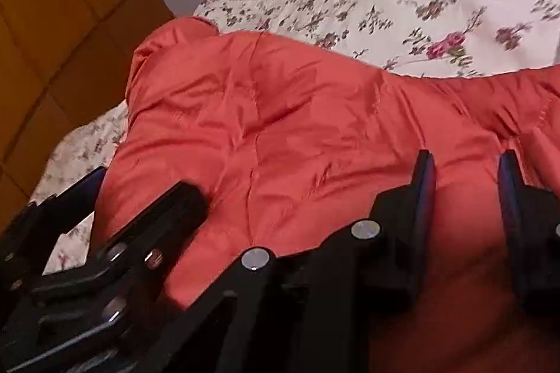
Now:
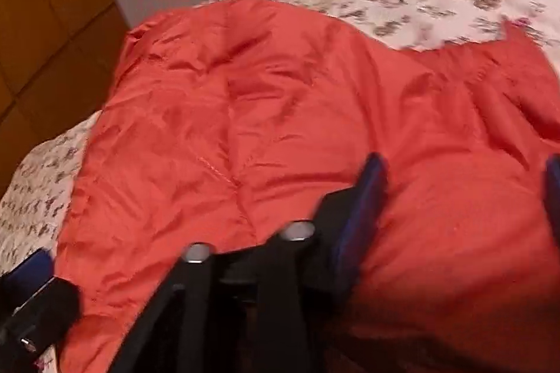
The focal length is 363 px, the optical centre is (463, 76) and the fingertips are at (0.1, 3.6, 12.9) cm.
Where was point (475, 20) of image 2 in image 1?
[534, 3]
